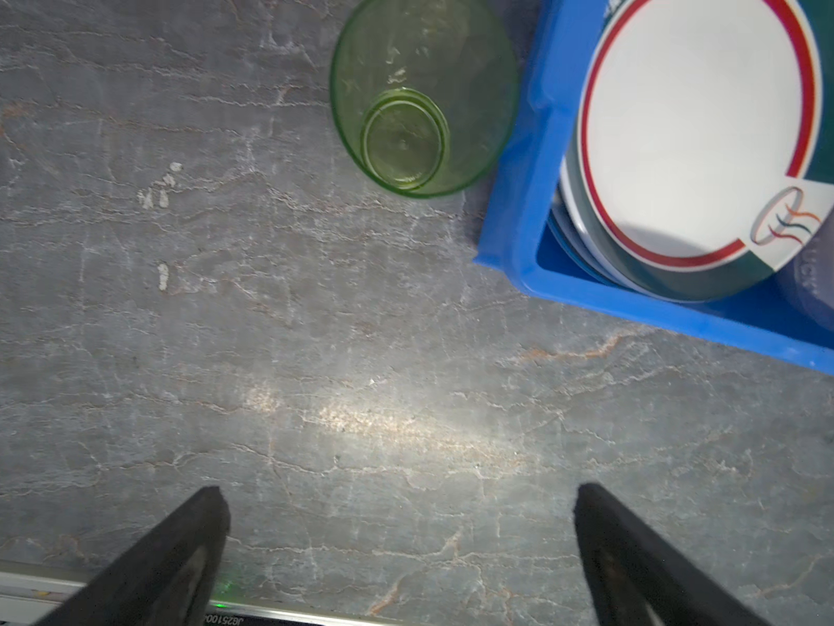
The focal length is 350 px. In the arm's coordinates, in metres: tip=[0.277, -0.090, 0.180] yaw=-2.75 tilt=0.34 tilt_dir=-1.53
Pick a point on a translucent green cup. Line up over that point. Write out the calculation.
Translucent green cup: at (402, 98)
Where the gripper would land: (361, 344)
Offset right in the picture: about 0.030 m
Offset up in the picture: about 0.159 m
Picture right, in the arm's axes = (cos(yaw), sin(yaw)) = (cos(-2.75), sin(-2.75)) = (-0.924, -0.382)
Picture up, in the arm's axes = (-sin(yaw), cos(yaw)) = (0.382, -0.924)
Move = offset right * picture right + offset up * picture up = 0.030 * (-0.924, -0.382) + 0.159 * (0.382, -0.924) = (0.033, -0.158) m
Target = tip + move = (0.277, -0.090) + (0.033, -0.158) = (0.310, -0.248) m
Distance to move = sqrt(0.033^2 + (-0.158)^2) = 0.161 m
Lined up before moving (within 0.02 m)? 0.161 >= 0.02, so no
